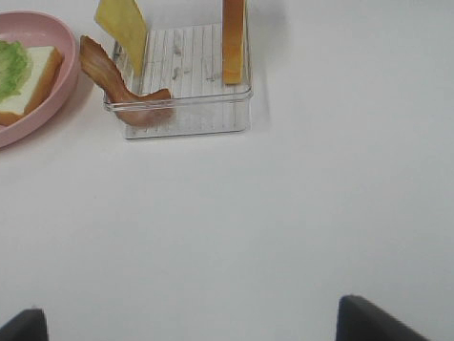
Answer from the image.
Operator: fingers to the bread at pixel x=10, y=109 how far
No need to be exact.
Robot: 41 cm
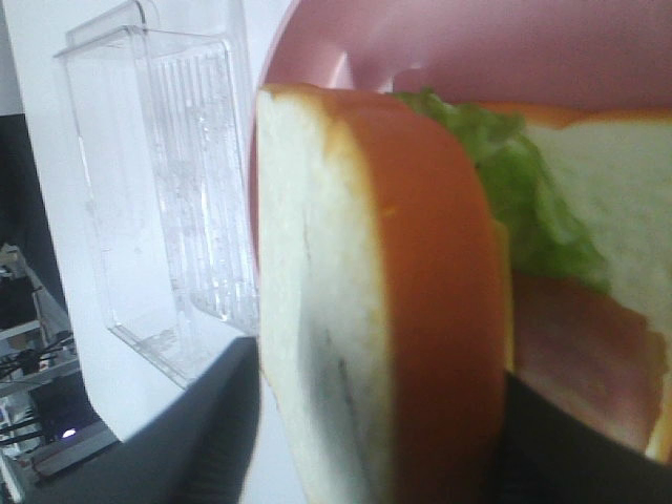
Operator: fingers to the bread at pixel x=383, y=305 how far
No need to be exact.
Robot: 5 cm
